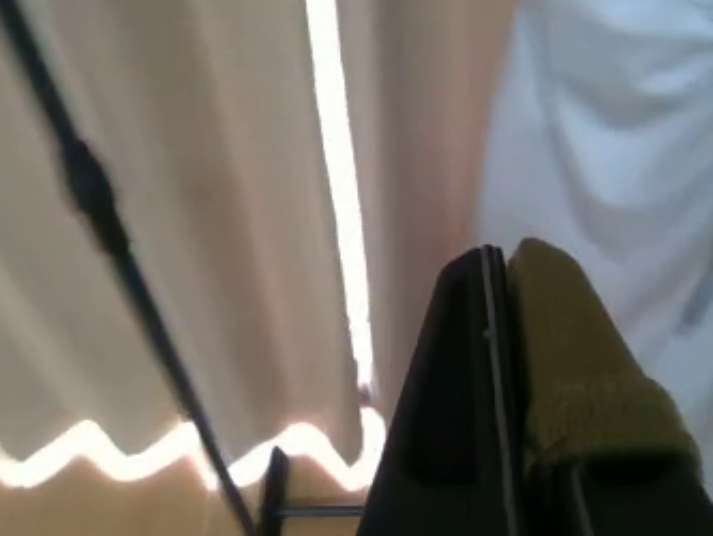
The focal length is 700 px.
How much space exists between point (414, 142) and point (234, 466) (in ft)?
2.598

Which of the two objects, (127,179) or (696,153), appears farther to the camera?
(127,179)

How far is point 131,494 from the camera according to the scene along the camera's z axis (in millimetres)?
1268

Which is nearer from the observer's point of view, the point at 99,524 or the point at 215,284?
the point at 215,284

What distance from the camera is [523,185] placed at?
2.145ft

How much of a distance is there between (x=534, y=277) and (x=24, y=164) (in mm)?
778

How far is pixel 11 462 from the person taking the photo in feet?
4.335

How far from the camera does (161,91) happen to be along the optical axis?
707 mm

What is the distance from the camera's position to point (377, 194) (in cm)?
73.0

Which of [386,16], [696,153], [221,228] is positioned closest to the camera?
[696,153]

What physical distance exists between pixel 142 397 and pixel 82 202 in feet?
2.332

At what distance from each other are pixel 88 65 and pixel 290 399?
711mm

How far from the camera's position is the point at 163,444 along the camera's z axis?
51.04 inches

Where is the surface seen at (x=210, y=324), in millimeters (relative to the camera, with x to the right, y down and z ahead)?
(-197, 78, 987)

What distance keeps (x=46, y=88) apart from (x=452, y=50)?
1.154 ft

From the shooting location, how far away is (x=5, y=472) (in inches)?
51.60

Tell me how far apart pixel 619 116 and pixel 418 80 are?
20.8 centimetres

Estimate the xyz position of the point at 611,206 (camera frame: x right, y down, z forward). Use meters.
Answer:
(0.213, -0.052, 0.580)

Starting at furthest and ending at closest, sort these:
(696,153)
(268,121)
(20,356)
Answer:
(20,356)
(268,121)
(696,153)

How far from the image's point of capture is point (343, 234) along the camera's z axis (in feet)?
2.616

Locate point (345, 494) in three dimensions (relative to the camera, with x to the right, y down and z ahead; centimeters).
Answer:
(-2.1, 39.3, 122.0)

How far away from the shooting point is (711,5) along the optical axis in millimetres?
415

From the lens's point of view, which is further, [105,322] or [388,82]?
[105,322]
